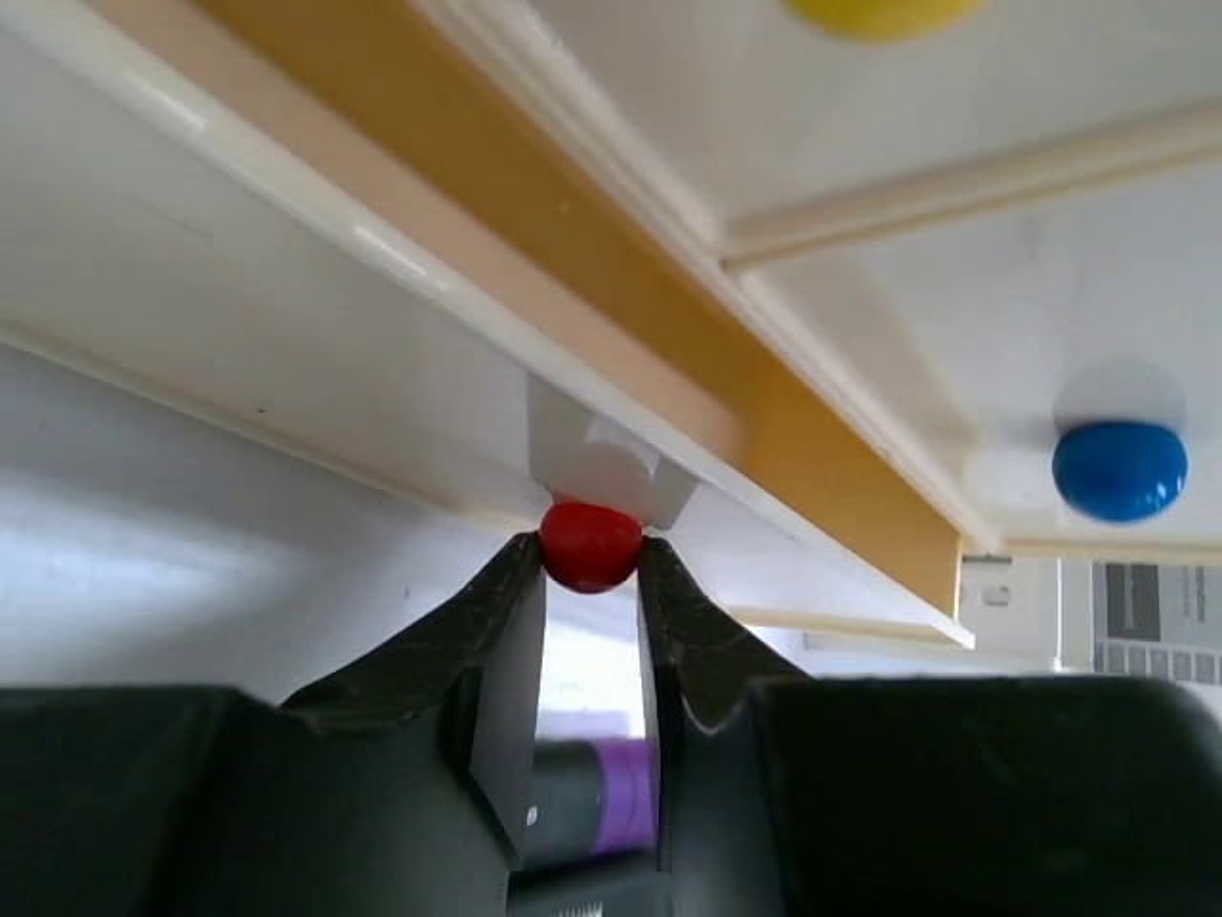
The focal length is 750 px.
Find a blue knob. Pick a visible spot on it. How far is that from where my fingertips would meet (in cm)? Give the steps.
Where the fingertips would meet: at (586, 550), depth ≈ 14.9 cm
Blue knob: at (1117, 469), depth ≈ 12.1 cm
Ahead = object depth − fingertip depth = 12.1 − 14.9 = -2.8 cm
Right of the fingertips ≈ 8.8 cm
Down from the fingertips ≈ -1.6 cm
Straight-line distance = √(ahead² + right² + down²) = √((-2.8)² + 8.8² + (-1.6)²) = 9.4 cm
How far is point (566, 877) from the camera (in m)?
0.170
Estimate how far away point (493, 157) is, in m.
0.075
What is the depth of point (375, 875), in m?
0.060
